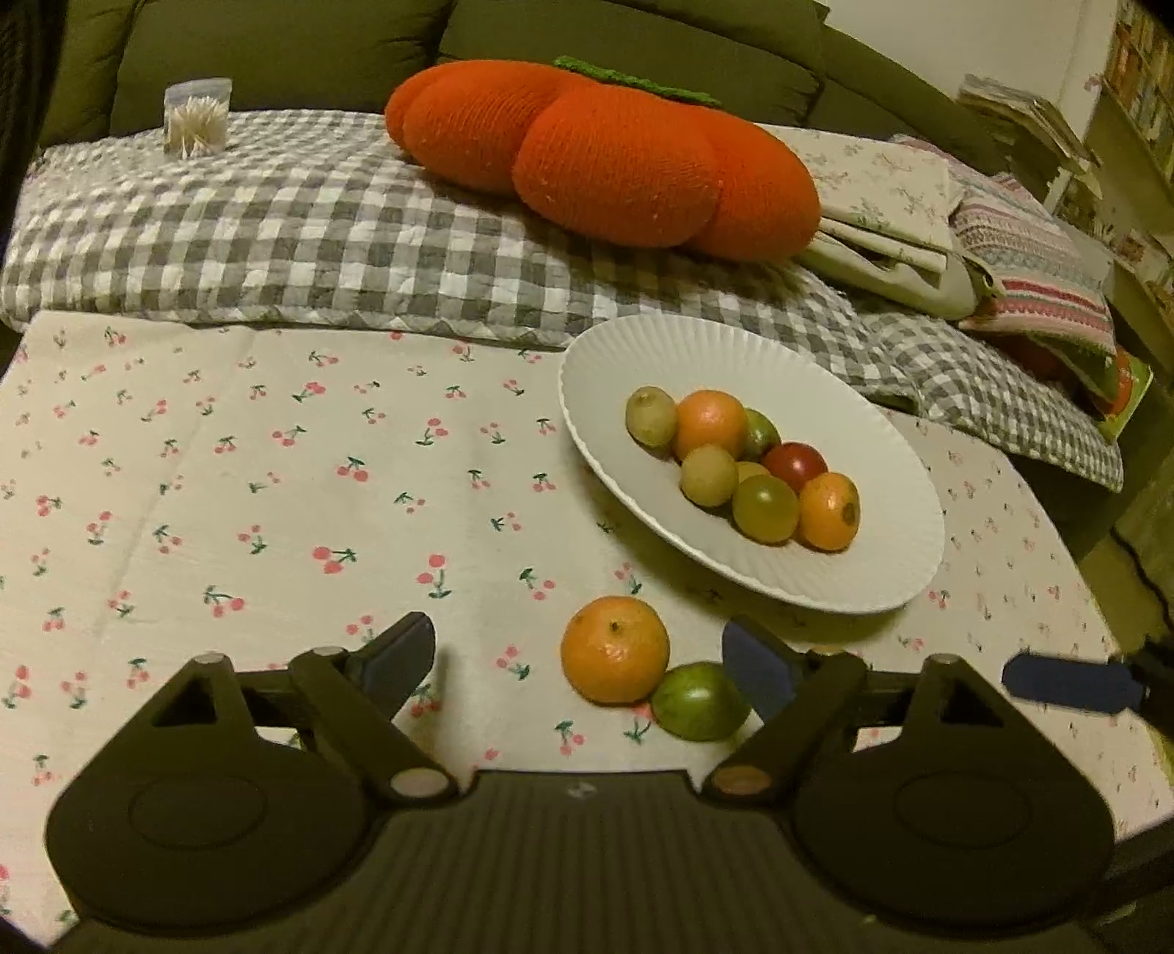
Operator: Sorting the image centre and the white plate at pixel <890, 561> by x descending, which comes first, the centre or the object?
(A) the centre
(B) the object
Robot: (B)
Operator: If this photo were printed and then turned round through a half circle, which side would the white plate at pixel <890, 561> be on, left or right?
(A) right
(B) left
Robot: (B)
